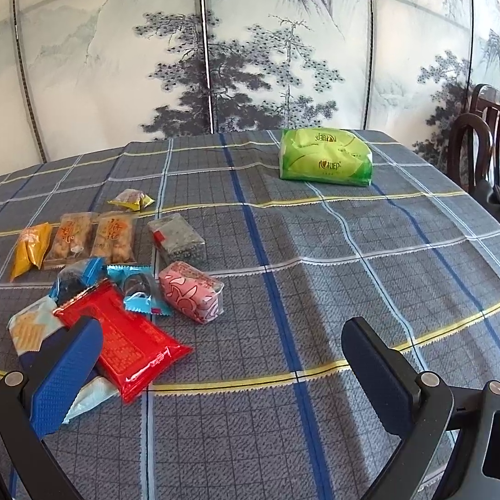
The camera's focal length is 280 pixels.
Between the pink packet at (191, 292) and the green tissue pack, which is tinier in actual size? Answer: pink packet
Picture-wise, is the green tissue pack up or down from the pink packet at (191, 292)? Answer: up
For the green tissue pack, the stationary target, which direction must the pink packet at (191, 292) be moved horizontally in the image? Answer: right
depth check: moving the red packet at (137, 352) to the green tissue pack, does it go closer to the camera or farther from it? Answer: farther
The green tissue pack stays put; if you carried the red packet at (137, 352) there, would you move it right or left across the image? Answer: right
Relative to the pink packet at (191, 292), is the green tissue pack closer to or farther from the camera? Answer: farther
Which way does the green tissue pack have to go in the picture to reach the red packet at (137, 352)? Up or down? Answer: down
